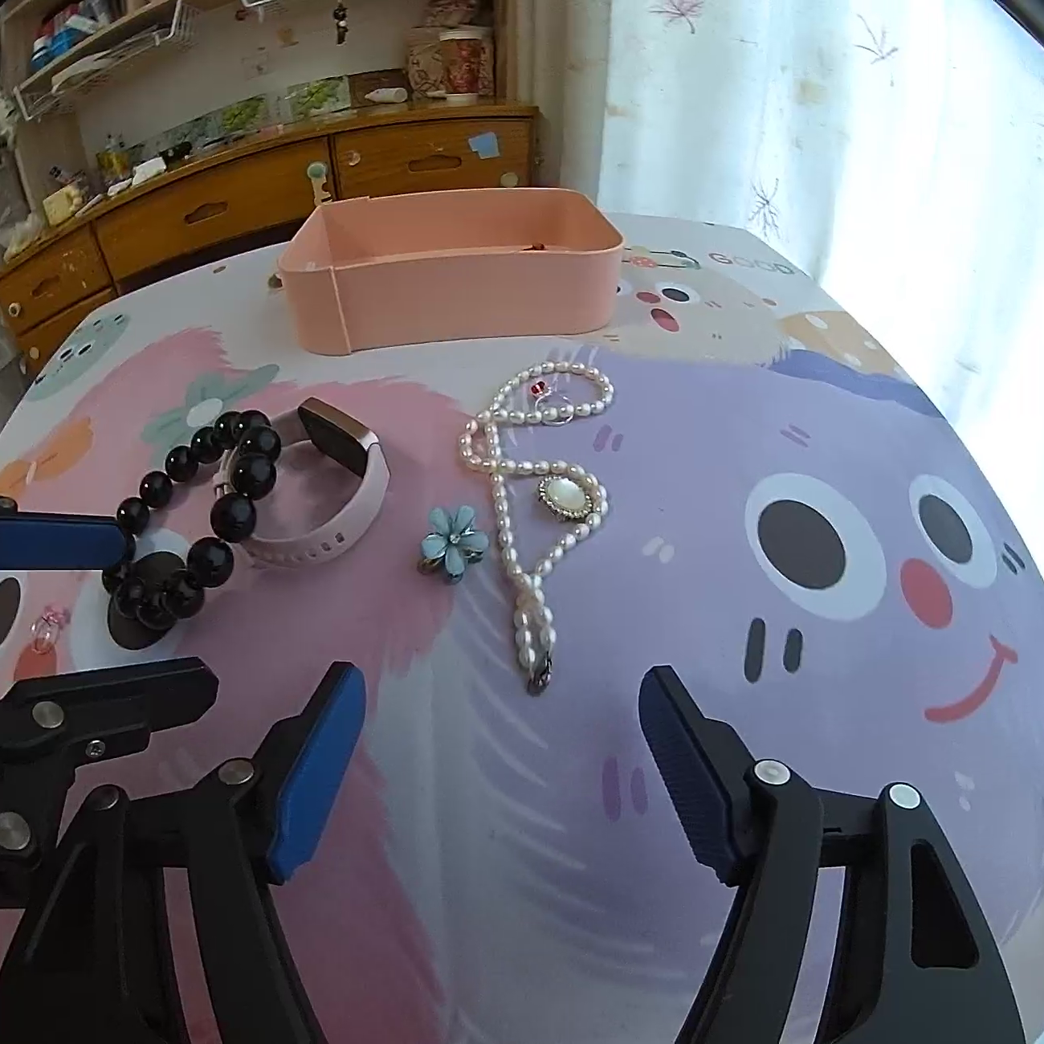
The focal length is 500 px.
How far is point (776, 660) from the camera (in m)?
0.14
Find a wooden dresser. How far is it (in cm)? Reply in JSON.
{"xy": [251, 197], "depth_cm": 61.3}
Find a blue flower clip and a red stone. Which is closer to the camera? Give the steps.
Blue flower clip: pixel (450, 541), depth ≈ 14.9 cm
Red stone: pixel (550, 401), depth ≈ 20.3 cm
Depths: 14.9 < 20.3
Closer: blue flower clip
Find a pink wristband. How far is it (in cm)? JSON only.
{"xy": [326, 489], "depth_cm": 17.7}
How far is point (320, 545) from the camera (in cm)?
14.8
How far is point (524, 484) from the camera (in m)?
0.18
